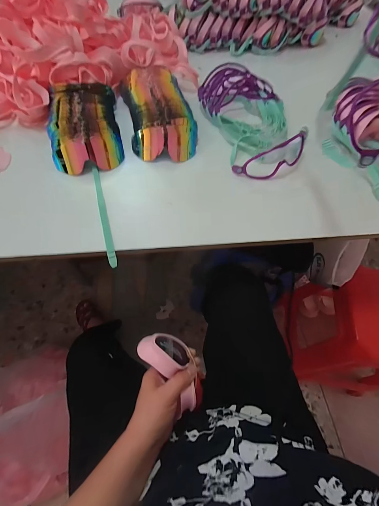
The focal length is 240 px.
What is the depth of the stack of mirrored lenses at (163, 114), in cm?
53.7
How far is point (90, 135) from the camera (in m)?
0.464
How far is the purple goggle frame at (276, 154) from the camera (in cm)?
46.3
